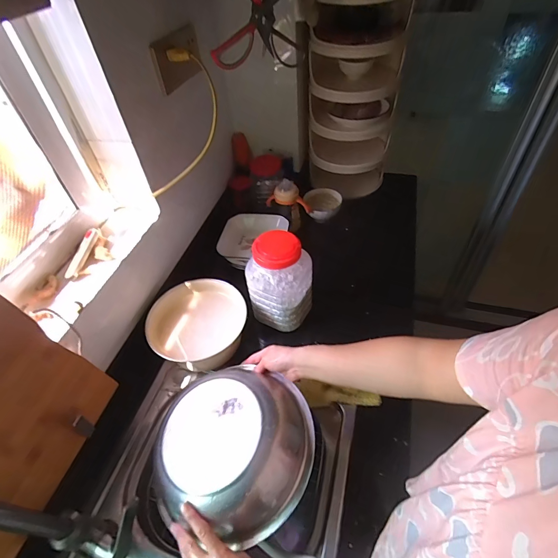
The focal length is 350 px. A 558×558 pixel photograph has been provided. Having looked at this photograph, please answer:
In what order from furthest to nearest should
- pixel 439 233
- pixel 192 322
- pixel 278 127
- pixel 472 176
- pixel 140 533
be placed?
pixel 439 233
pixel 472 176
pixel 278 127
pixel 192 322
pixel 140 533

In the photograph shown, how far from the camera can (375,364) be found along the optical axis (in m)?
0.490

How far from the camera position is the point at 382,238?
4.880ft

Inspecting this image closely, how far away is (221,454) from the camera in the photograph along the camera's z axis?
0.507 metres

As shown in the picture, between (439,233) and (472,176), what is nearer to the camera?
(472,176)

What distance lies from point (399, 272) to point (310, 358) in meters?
1.155

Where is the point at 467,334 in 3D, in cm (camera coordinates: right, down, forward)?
(94.9, 27.7, 174.9)

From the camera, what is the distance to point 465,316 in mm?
1790

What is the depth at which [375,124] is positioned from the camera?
973mm

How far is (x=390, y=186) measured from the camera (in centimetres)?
128.7

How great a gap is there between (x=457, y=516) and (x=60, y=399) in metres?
0.537

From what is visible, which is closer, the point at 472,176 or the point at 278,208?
the point at 278,208

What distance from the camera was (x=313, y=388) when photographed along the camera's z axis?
676 mm

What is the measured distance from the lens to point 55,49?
1.829 feet

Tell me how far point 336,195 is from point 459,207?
637mm

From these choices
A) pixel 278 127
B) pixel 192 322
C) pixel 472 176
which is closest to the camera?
pixel 192 322

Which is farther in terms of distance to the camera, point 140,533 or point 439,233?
point 439,233

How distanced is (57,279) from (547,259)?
206.3cm

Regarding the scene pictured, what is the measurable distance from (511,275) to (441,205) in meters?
0.676

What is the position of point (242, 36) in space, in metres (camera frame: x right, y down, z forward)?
(-0.071, -0.467, 0.668)

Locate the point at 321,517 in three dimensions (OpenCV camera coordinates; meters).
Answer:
(0.071, 0.391, 0.570)

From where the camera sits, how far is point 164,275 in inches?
35.53

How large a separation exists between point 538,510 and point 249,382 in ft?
1.343
